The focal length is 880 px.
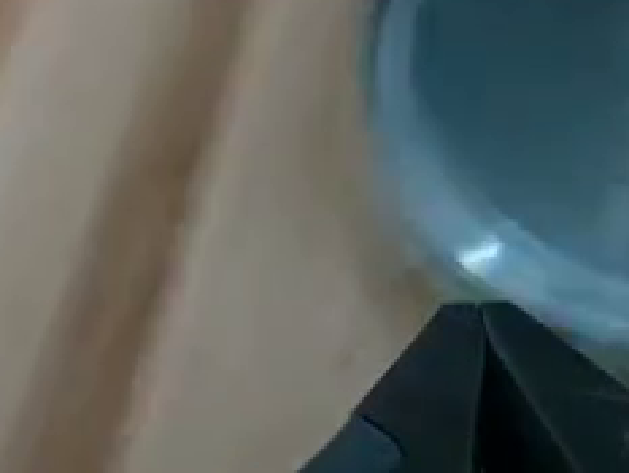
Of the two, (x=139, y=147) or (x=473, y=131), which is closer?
(x=473, y=131)

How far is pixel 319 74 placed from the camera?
0.161 m

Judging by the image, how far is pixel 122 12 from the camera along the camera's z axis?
0.170m

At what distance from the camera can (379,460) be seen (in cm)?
6.6

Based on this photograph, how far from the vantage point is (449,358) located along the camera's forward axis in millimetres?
87

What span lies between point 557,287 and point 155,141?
79mm

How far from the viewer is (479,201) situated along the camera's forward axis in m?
0.120

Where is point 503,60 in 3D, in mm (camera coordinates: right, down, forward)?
(28, -26, 126)

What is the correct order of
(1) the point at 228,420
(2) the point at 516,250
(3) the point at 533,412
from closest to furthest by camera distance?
(3) the point at 533,412
(2) the point at 516,250
(1) the point at 228,420

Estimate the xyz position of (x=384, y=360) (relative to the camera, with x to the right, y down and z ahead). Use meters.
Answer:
(0.012, 0.020, 0.141)

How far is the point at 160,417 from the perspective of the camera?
14.1cm

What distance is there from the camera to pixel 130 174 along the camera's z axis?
0.157 m

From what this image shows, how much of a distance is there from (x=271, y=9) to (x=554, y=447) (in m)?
0.119

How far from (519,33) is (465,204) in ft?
0.093

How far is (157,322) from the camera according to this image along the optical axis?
0.480 feet

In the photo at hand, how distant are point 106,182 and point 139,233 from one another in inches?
0.46

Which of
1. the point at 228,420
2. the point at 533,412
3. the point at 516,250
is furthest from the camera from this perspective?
the point at 228,420

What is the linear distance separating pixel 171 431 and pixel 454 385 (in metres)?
0.071

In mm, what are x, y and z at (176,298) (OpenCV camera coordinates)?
(-22, 10, 148)

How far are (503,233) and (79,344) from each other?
71mm

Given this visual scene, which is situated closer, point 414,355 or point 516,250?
point 414,355

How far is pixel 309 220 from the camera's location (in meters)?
0.151
